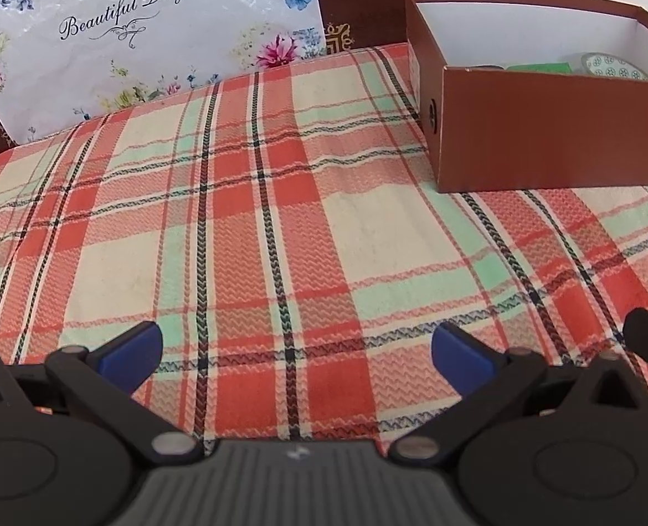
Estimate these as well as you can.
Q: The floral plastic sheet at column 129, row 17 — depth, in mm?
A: Approximately 380 mm.
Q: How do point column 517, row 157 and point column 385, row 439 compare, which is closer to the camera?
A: I'd say point column 385, row 439.
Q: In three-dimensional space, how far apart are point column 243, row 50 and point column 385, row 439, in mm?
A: Around 448 mm.
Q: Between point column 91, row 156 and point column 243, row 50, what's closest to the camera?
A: Point column 91, row 156.
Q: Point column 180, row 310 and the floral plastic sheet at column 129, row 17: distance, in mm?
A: About 368 mm, straight-line.
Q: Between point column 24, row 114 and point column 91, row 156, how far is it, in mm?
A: Best guess: 194 mm.
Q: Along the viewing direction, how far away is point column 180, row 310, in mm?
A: I'd estimate 245 mm.
